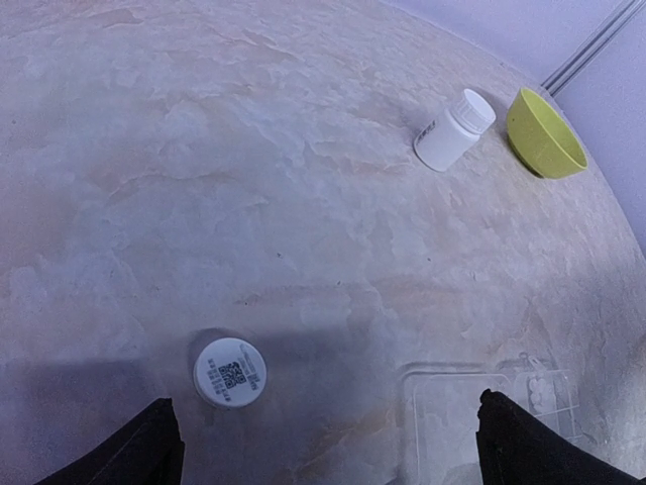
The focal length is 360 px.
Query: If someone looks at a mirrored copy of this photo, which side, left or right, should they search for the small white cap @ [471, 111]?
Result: left
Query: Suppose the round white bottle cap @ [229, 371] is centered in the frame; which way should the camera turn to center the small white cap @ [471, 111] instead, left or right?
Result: right
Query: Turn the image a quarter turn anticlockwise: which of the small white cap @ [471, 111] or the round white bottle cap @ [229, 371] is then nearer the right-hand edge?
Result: the round white bottle cap
